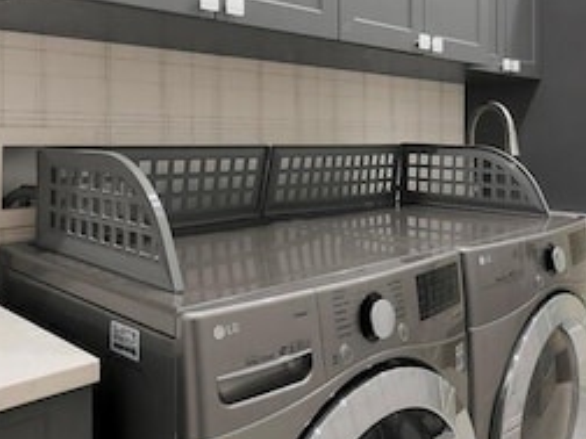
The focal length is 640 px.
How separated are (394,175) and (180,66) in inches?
35.4

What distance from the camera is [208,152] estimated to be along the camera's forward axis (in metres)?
1.66

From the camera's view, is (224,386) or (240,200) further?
(240,200)

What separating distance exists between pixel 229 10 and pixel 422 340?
2.54 feet

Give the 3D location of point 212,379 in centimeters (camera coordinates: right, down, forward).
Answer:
(-11, 21, 91)

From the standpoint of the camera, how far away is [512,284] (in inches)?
59.7

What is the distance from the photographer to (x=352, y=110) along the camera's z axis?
2.33m

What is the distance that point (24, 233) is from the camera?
149 cm

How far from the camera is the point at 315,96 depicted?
7.17 ft

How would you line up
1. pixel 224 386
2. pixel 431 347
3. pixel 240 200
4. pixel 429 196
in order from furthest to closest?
pixel 429 196
pixel 240 200
pixel 431 347
pixel 224 386

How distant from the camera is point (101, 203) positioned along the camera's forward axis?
120cm

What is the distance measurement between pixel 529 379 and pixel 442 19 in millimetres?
1107

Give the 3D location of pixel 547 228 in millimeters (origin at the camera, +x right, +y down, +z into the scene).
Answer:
(667, 16, 1739)

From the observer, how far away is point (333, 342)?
107 centimetres

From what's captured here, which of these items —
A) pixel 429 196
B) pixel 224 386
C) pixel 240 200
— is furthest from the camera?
pixel 429 196

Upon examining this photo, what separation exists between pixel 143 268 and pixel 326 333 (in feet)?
1.03

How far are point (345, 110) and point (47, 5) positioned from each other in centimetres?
130

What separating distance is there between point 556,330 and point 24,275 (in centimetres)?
130

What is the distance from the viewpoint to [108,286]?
3.41 feet

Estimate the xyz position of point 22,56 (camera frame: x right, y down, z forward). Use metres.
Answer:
(-0.63, -0.38, 1.44)

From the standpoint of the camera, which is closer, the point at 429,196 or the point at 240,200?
the point at 240,200

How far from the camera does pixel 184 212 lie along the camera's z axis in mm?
1655

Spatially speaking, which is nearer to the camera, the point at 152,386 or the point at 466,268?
the point at 152,386
